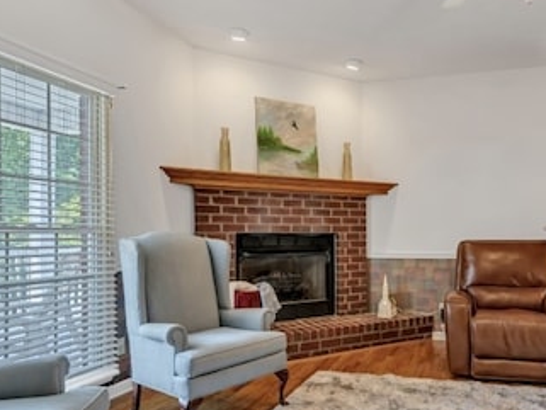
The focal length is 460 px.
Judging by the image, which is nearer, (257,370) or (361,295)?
(257,370)

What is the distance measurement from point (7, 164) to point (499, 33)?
3189 millimetres

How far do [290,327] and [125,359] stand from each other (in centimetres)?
128

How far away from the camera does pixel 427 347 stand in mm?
3697

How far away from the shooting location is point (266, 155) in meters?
4.13

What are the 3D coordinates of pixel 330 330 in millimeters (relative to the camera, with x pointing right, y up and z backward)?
(507, -1060, -3752)

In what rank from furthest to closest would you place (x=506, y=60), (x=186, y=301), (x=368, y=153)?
(x=368, y=153) > (x=506, y=60) > (x=186, y=301)

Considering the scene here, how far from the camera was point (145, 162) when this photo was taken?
11.5 ft

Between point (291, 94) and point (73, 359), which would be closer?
point (73, 359)

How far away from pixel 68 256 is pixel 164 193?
0.93 m

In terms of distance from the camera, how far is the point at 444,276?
13.3 feet

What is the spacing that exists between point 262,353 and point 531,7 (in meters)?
2.74

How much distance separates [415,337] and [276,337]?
1.90 m

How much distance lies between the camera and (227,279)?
3.06 m

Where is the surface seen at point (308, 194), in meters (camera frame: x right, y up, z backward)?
(0.36, 0.09, -4.20)

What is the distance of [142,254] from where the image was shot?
2.67 metres

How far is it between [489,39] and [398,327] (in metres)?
2.52

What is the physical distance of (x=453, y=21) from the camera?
3054 millimetres

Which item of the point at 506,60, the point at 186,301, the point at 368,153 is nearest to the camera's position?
the point at 186,301

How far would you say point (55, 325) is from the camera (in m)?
2.77

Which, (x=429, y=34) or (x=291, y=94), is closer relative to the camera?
(x=429, y=34)

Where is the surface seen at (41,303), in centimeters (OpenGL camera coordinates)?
(-117, -53, -270)

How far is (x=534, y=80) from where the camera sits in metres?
3.77
